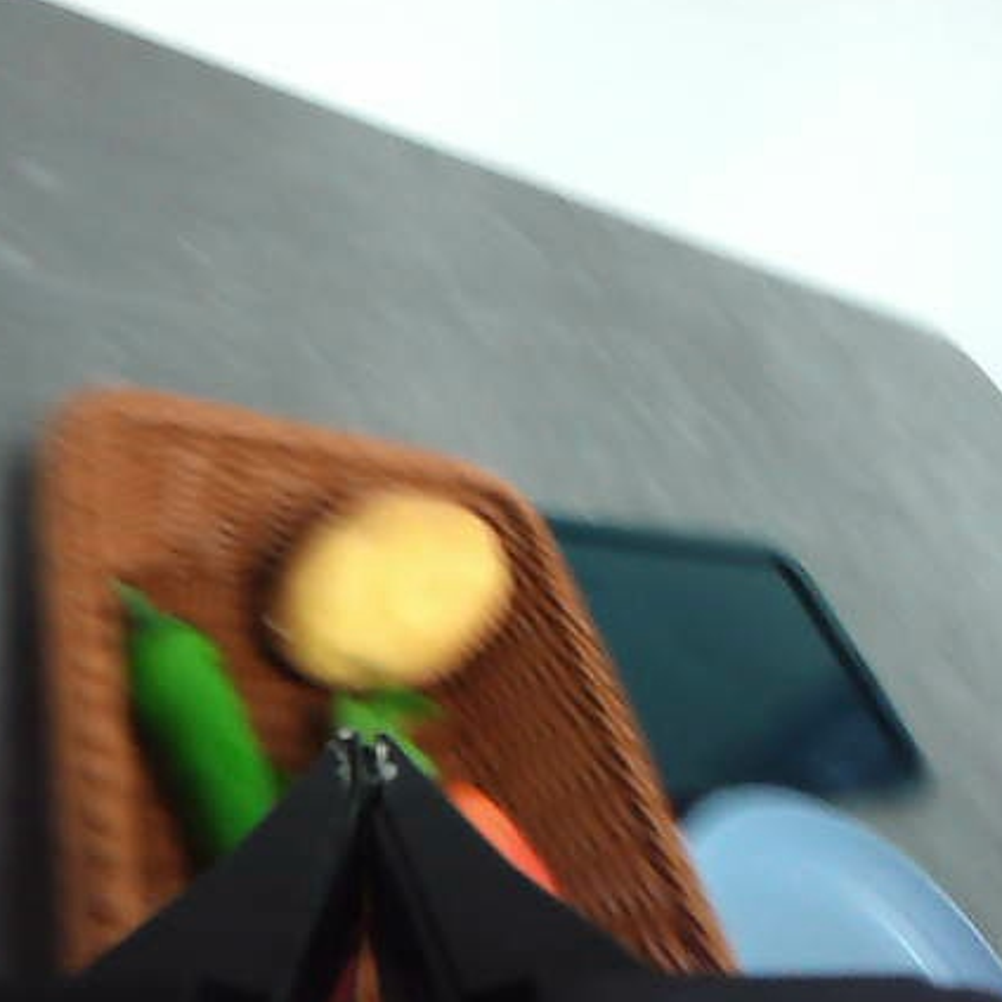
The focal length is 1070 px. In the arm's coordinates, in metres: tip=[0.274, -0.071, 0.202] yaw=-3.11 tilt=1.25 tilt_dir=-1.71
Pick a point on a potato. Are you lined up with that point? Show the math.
Potato: at (391, 594)
Where the gripper would land if it went straight down: below the image
Gap right in the image ≈ 0.067 m
Gap up in the image ≈ 0.176 m
Image right, in the arm's axes = (cos(yaw), sin(yaw)) = (cos(-3.11), sin(-3.11)) = (-1.000, -0.032)
Image up, in the arm's axes = (-sin(yaw), cos(yaw)) = (0.032, -1.000)
Move = gap right * image right + gap up * image up = 0.067 * (-1.000, -0.032) + 0.176 * (0.032, -1.000) = (-0.061, -0.178) m
Goal = tip + move = (0.274, -0.071) + (-0.061, -0.178) = (0.213, -0.249) m
Length of the move = sqrt((-0.061)^2 + (-0.178)^2) = 0.188 m
Lined up (within 0.02 m)? 0.188 >= 0.02, so no
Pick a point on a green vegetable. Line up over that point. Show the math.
Green vegetable: at (192, 712)
Where the gripper would land if it went straight down: below the image
Gap right in the image ≈ 0.015 m
Gap up in the image ≈ 0.128 m
Image right, in the arm's axes = (cos(yaw), sin(yaw)) = (cos(-3.11), sin(-3.11)) = (-1.000, -0.032)
Image up, in the arm's axes = (-sin(yaw), cos(yaw)) = (0.032, -1.000)
Move = gap right * image right + gap up * image up = 0.015 * (-1.000, -0.032) + 0.128 * (0.032, -1.000) = (-0.011, -0.128) m
Goal = tip + move = (0.274, -0.071) + (-0.011, -0.128) = (0.263, -0.199) m
Length of the move = sqrt((-0.011)^2 + (-0.128)^2) = 0.128 m
Lined up before moving (within 0.02 m)? 0.128 >= 0.02, so no
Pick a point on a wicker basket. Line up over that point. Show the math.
Wicker basket: at (176, 495)
Where the gripper would land if it went straight down: below the image
Gap right in the image ≈ -0.002 m
Gap up in the image ≈ 0.219 m
Image right, in the arm's axes = (cos(yaw), sin(yaw)) = (cos(-3.11), sin(-3.11)) = (-1.000, -0.032)
Image up, in the arm's axes = (-sin(yaw), cos(yaw)) = (0.032, -1.000)
Move = gap right * image right + gap up * image up = -0.002 * (-1.000, -0.032) + 0.219 * (0.032, -1.000) = (0.009, -0.219) m
Goal = tip + move = (0.274, -0.071) + (0.009, -0.219) = (0.283, -0.290) m
Length of the move = sqrt(0.009^2 + (-0.219)^2) = 0.219 m
Lined up before moving (within 0.02 m)? 0.219 >= 0.02, so no
